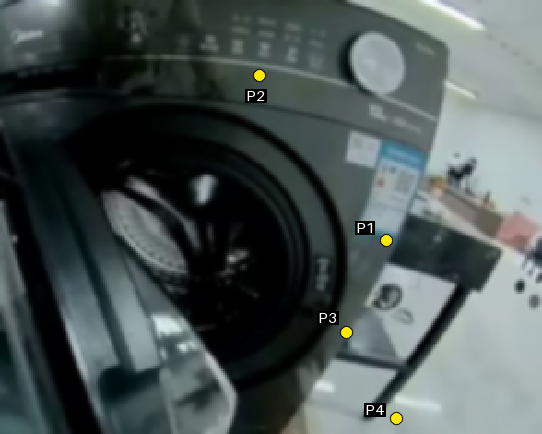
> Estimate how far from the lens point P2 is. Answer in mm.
351mm.
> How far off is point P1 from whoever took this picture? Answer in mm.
444mm.
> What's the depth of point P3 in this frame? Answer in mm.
492mm.
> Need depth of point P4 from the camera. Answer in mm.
1293mm.
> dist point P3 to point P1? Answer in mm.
157mm.
